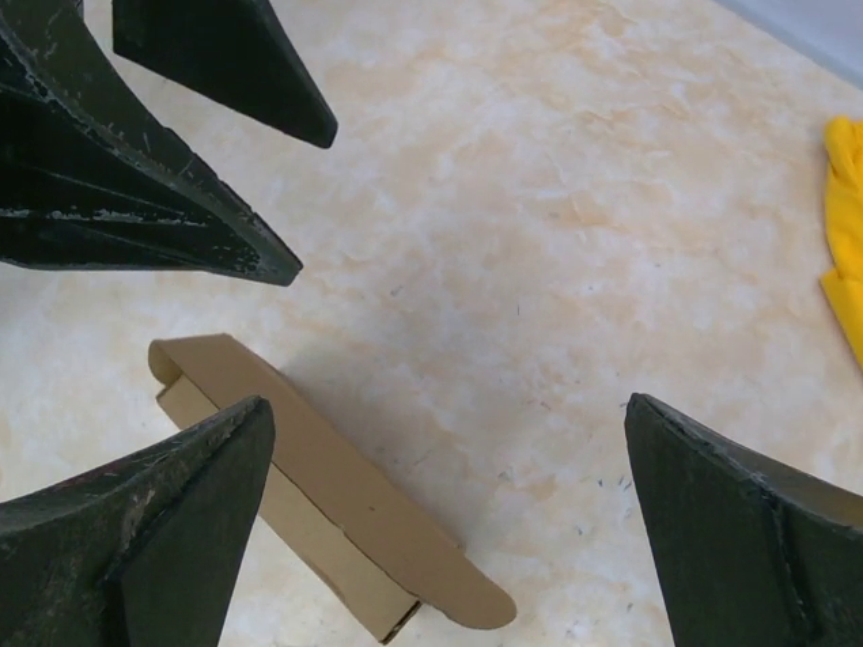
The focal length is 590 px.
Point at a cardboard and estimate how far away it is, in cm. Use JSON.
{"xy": [378, 551], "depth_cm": 25.5}
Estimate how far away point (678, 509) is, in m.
0.11
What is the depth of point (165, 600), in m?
0.09
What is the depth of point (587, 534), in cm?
38.0
